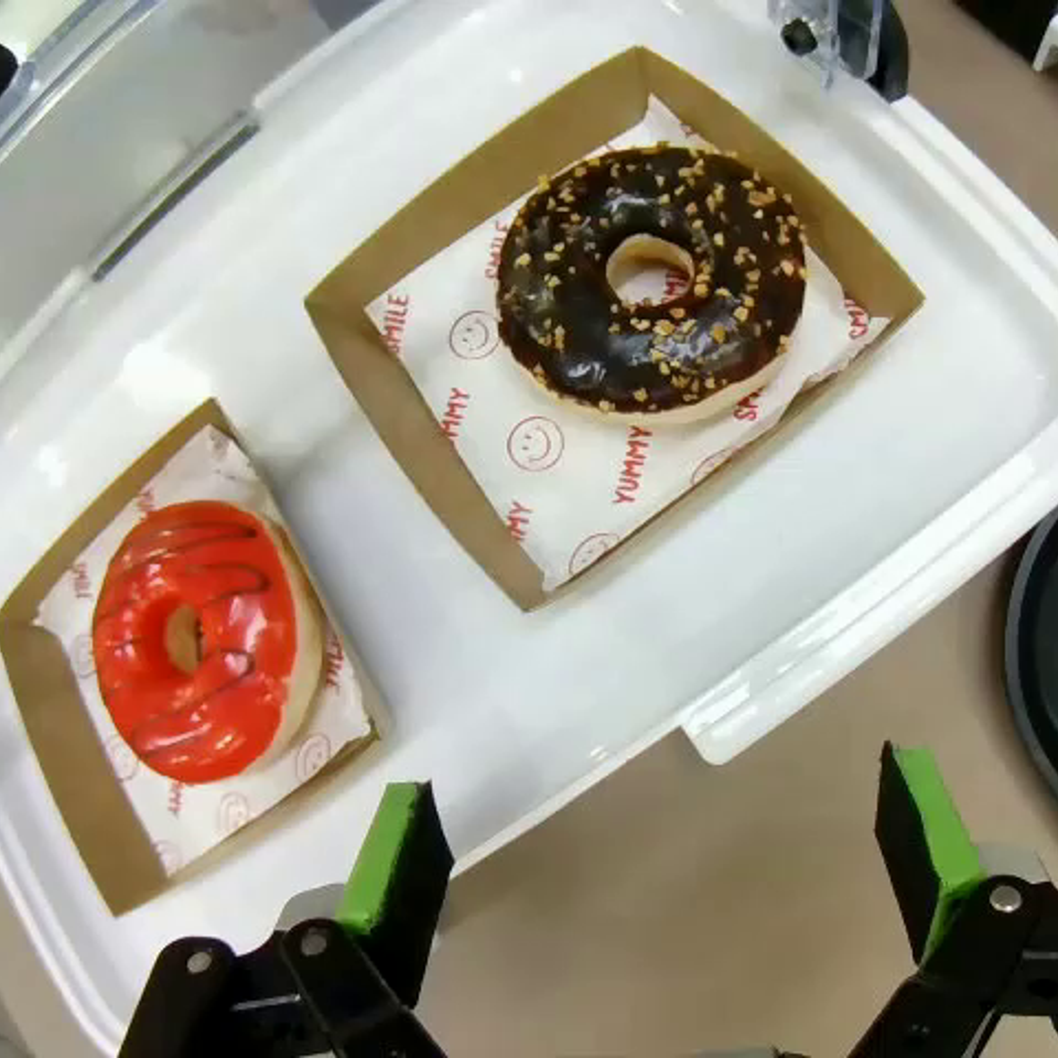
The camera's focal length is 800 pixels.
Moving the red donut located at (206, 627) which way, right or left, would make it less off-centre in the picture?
right
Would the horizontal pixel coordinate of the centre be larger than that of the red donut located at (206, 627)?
yes
